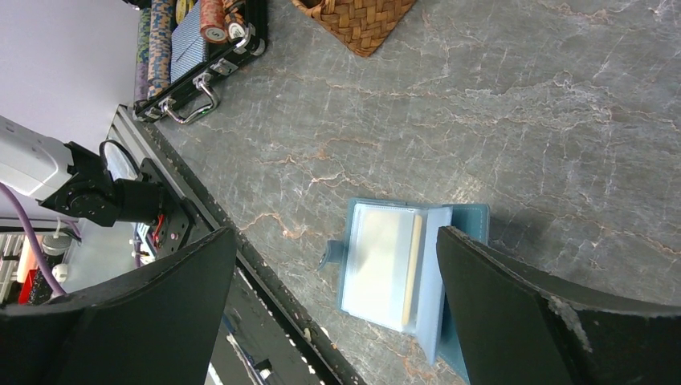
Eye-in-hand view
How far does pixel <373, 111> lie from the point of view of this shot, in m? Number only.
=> 0.32
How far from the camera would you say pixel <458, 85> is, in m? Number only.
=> 0.28
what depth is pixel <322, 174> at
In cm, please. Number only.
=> 35
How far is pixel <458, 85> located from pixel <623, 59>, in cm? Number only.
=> 10
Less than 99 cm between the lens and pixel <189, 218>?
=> yes
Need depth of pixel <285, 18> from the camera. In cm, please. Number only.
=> 42
